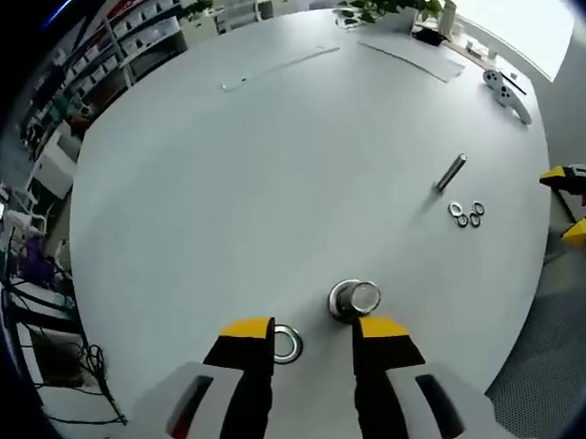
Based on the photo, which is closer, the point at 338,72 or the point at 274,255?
the point at 274,255

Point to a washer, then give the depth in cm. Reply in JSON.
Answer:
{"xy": [284, 345], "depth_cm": 15.8}

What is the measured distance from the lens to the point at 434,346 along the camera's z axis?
136 mm

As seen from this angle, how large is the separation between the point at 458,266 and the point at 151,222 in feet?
1.167

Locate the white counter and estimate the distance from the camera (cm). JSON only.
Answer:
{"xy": [277, 180], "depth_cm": 22.7}

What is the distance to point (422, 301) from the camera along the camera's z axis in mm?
156

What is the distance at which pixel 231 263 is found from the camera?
19.4cm

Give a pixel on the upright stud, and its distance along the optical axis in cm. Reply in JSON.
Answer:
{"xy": [356, 299], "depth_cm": 10.7}

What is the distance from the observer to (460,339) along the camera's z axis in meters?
0.132

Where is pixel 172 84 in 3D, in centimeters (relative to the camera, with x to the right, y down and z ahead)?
(-32.4, -35.4, 40.7)

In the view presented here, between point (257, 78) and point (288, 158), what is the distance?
0.231 meters

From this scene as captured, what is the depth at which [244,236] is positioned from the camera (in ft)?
0.669

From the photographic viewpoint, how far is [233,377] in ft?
0.185

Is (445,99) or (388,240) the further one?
(445,99)

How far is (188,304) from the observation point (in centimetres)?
18.1

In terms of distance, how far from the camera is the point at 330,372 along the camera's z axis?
14.3 cm

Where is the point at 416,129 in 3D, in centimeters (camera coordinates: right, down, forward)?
(17.0, -12.8, 24.1)

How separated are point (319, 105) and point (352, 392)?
0.348m

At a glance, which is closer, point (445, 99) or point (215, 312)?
point (215, 312)

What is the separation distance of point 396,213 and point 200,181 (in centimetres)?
22.5
